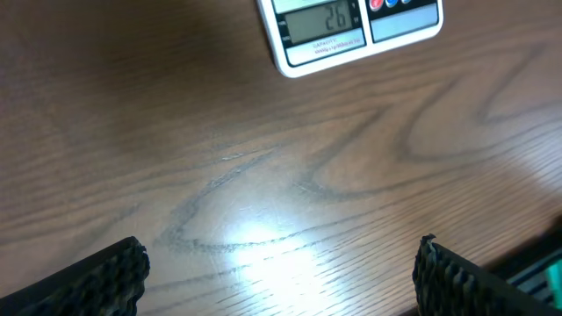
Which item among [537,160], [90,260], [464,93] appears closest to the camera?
[90,260]

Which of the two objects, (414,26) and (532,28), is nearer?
(414,26)

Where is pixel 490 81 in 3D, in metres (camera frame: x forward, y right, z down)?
(0.279, 0.205, -0.076)

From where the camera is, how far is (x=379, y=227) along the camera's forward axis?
261 millimetres

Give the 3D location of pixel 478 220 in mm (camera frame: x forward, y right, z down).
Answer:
(292, 201, 65)

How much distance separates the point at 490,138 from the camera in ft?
0.94

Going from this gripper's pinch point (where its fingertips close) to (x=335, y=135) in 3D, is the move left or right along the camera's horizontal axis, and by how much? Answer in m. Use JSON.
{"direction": "right", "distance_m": 0.044}

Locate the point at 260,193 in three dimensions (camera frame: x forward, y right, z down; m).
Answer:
(0.228, -0.018, 0.028)

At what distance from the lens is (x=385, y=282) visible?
0.27 metres

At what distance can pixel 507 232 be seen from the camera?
0.999 feet

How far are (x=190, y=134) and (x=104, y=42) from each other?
3.24 inches

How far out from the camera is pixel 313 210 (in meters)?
0.24

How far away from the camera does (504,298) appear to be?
62 millimetres

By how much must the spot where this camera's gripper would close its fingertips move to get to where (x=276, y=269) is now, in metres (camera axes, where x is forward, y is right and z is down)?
(0.142, -0.005, 0.059)

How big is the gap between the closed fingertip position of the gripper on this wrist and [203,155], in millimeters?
137

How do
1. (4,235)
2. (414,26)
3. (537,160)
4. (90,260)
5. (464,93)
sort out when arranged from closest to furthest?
(90,260) → (4,235) → (414,26) → (464,93) → (537,160)

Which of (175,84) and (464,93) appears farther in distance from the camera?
(464,93)

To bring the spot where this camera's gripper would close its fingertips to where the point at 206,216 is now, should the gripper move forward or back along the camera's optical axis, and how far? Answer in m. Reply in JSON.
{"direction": "forward", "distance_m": 0.123}

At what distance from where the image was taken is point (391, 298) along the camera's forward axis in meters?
0.27

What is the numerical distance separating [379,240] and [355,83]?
0.14m

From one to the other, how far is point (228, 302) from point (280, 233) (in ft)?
0.23

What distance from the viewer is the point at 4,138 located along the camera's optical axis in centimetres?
18.1

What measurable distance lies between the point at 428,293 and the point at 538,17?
1.129 feet

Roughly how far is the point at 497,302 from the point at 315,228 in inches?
7.22

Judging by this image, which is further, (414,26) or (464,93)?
(464,93)

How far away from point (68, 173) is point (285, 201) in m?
0.16

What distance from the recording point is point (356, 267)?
0.26 meters
